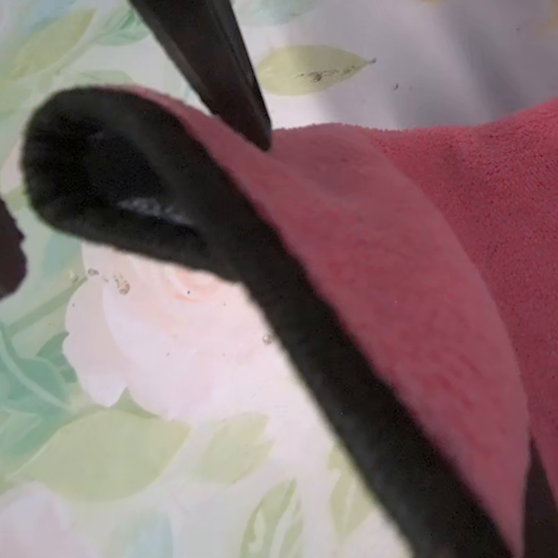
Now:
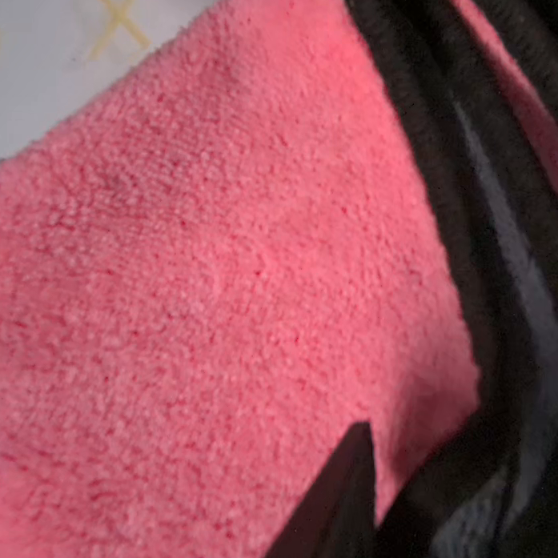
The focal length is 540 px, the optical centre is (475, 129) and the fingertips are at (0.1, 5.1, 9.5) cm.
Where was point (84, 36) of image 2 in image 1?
[530, 17]
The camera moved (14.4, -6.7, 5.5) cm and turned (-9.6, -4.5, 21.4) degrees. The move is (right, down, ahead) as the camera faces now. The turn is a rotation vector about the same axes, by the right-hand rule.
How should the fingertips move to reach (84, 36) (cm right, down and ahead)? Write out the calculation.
Same point in image 1: (530, 17)
Lens distortion: small
With the camera's turn undone = (530, 17) rotated by (9.6, 4.5, -21.4) degrees = (511, -103)
Parallax in x = 511 - 84 = 427 px
Pixels from centre = 511 - 475 = 36 px
Depth = (focal length * move right - pixels from centre * move ahead) / parallax = (540 * 14.4 - 36 * 5.5) / 427 = (7776 - 198) / 427 = 7578 / 427 = 17.7 cm
Right of the camera ~ -12.8 cm
Down from the camera ~ -2.9 cm
From the fingertips = (right, down, depth) - fingertips = (-12.8, -2.9, 17.7) - (0.1, 5.1, 9.5) = (-12.9, -8.0, 8.2) cm
Between the fingers? no
